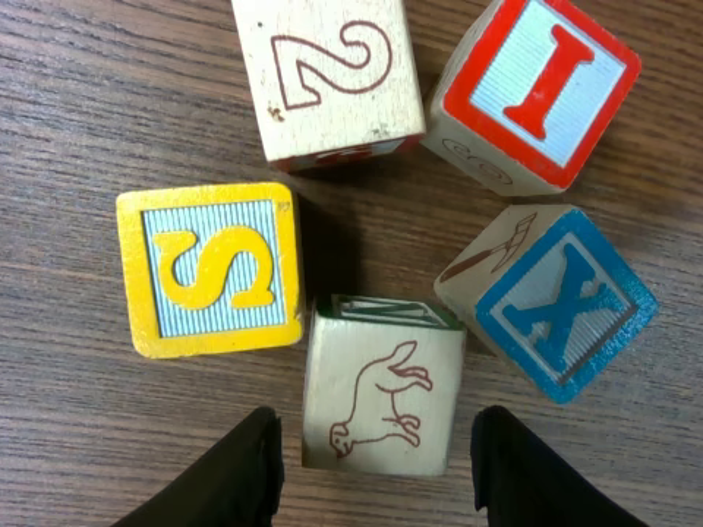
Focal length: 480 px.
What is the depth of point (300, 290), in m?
0.090
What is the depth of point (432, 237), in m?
0.119
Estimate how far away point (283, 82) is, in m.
0.082
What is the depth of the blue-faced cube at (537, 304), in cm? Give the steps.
Real size ≈ 3.0 cm
Endpoints: (493, 349), (604, 238)
Apparent size = √((604 − 493)² + (349 − 238)²) = 157 px
Depth = focal length × real size / apparent size = 480 × 3.0 / 157 = 9.2 cm
